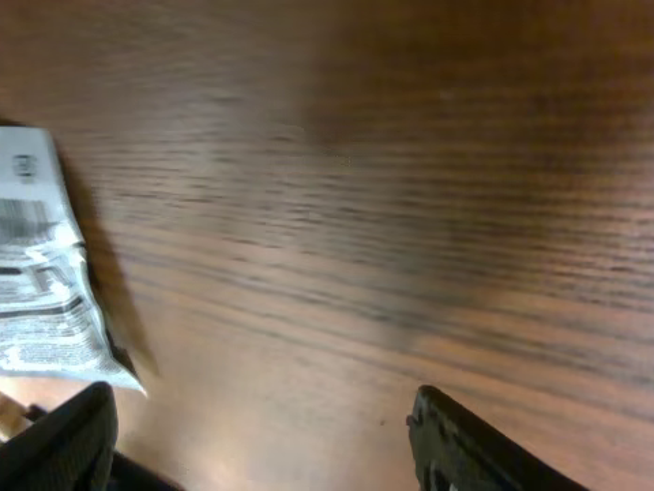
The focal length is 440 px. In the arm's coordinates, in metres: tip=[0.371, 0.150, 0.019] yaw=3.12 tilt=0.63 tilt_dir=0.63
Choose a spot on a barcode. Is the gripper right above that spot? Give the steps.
Barcode: pixel (0, 218)
Where the gripper would land: (321, 306)
Gap right in the picture ≈ -0.121 m
Gap up in the picture ≈ -0.016 m, after correcting for the viewing angle (in raw pixels, the point is above the landing spot)
Picture right, in the arm's axes = (cos(yaw), sin(yaw)) = (cos(3.12), sin(3.12)) = (-1.000, 0.022)
Picture up, in the arm's axes = (-sin(yaw), cos(yaw)) = (-0.022, -1.000)
Move = gap right × picture right + gap up × picture up = -0.121 × (-1.000, 0.022) + (-0.016) × (-0.022, -1.000) = (0.121, 0.013) m
Goal = tip + move = (0.371, 0.150) + (0.121, 0.013) = (0.492, 0.163) m
Length of the move = √(0.121² + 0.013²) = 0.122 m
Lined up (within 0.02 m)? 0.122 ≥ 0.02, so no
